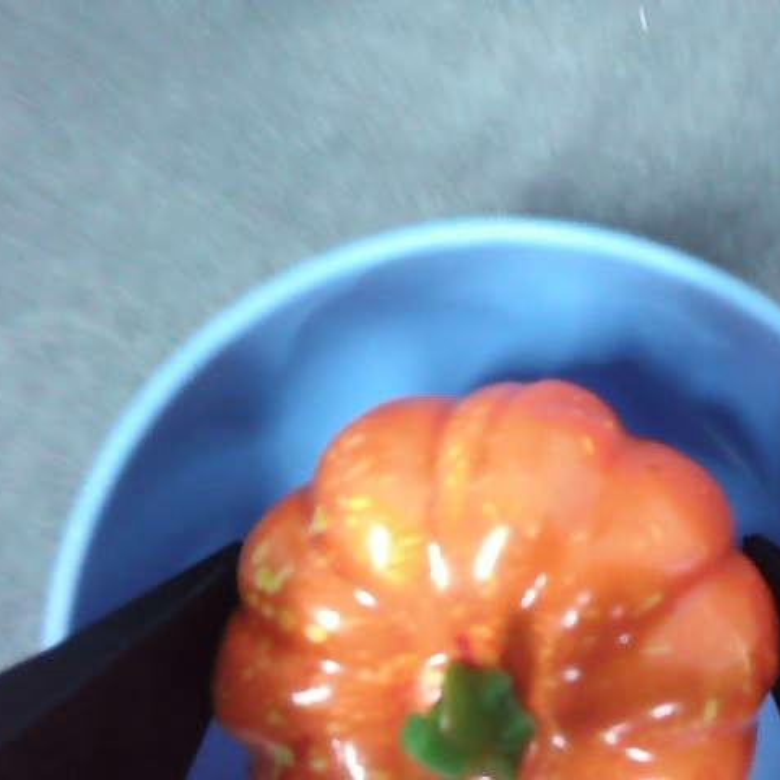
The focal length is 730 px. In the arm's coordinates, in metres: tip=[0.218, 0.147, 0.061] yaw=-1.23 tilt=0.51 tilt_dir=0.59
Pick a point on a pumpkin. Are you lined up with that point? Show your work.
Pumpkin: pixel (499, 569)
Going straight down, the gripper lands at: (501, 563)
Error right in the image ≈ 0.004 m
Error up in the image ≈ 0.004 m
Image right, in the arm's axes = (cos(yaw), sin(yaw)) = (cos(-1.23), sin(-1.23)) = (0.334, -0.942)
Image up, in the arm's axes = (-sin(yaw), cos(yaw)) = (0.942, 0.334)
Move = error right · image right + error up · image up = 0.004 · (0.334, -0.942) + 0.004 · (0.942, 0.334) = (0.005, -0.002) m
New position = tip + move = (0.218, 0.147) + (0.005, -0.002) = (0.223, 0.145) m
Distance to move = √(0.005² + (-0.002)²) = 0.005 m
Lined up (within 0.02 m)? 0.005 < 0.02, so yes
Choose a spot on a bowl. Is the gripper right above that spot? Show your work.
Bowl: pixel (499, 311)
Going straight down, the gripper lands at: (501, 563)
Error right in the image ≈ -0.002 m
Error up in the image ≈ 0.044 m
Image right, in the arm's axes = (cos(yaw), sin(yaw)) = (cos(-1.23), sin(-1.23)) = (0.334, -0.942)
Image up, in the arm's axes = (-sin(yaw), cos(yaw)) = (0.942, 0.334)
Move = error right · image right + error up · image up = -0.002 · (0.334, -0.942) + 0.044 · (0.942, 0.334) = (0.041, 0.017) m
New position = tip + move = (0.218, 0.147) + (0.041, 0.017) = (0.259, 0.164) m
Distance to move = √(0.041² + 0.017²) = 0.044 m
Lined up (within 0.02 m)? 0.044 ≥ 0.02, so no
